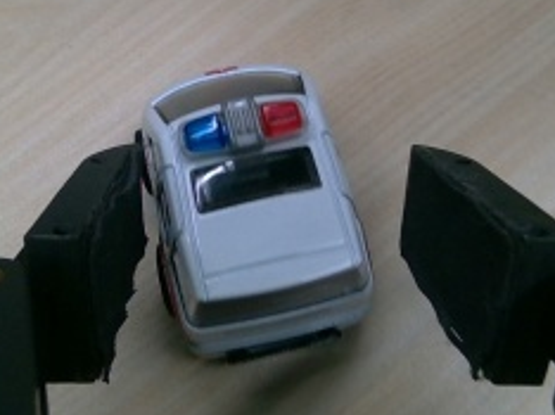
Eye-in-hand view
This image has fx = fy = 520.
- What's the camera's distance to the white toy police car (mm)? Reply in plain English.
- The picture puts the white toy police car at a depth of 102 millimeters.
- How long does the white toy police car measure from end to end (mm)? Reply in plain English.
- End to end, the white toy police car spans about 56 millimeters.
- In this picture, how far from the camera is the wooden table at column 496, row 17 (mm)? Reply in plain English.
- The distance from the camera to the wooden table is 145 millimeters.
